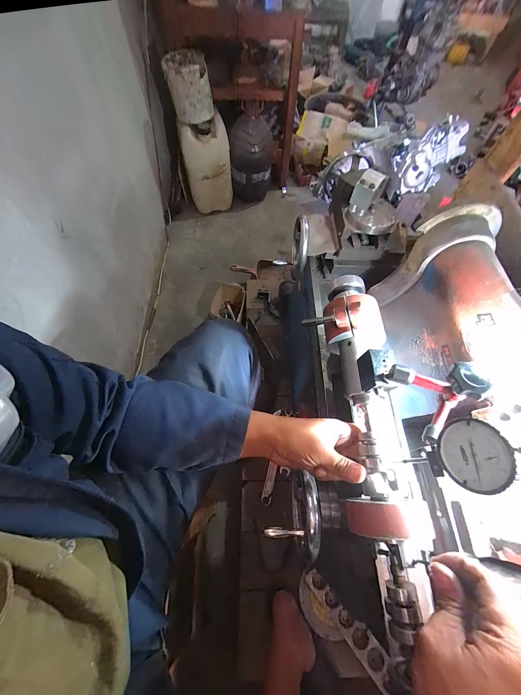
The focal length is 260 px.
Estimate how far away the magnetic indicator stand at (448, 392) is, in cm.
27.7
